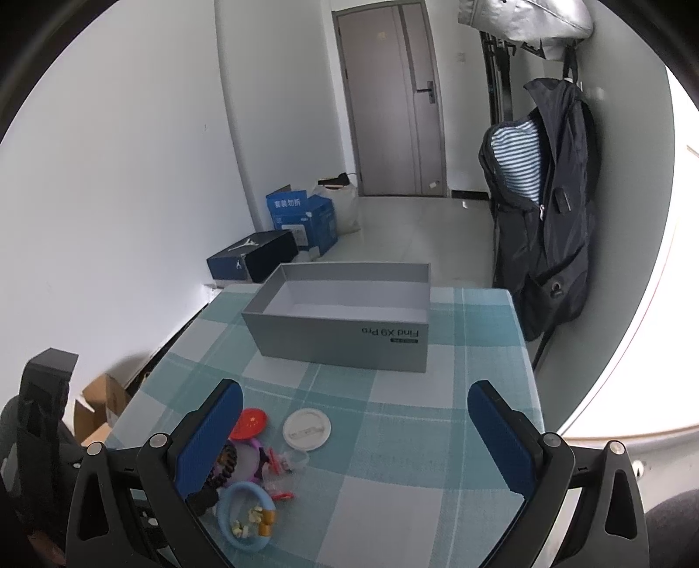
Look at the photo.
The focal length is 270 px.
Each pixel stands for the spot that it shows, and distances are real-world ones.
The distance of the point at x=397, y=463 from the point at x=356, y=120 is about 262 cm.
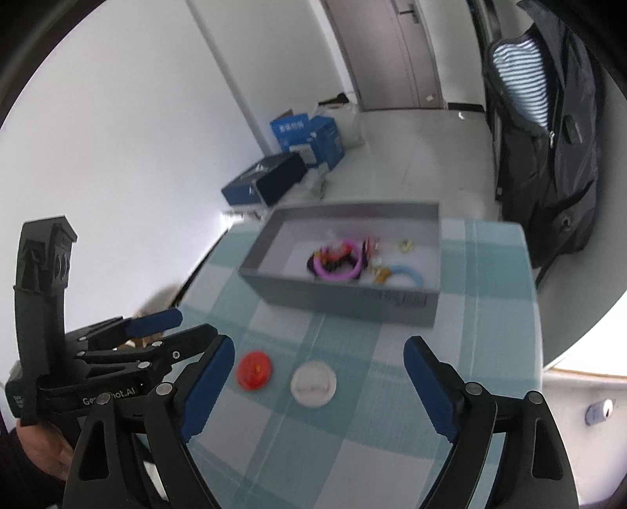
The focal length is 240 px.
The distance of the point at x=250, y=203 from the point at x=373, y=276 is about 91 cm.
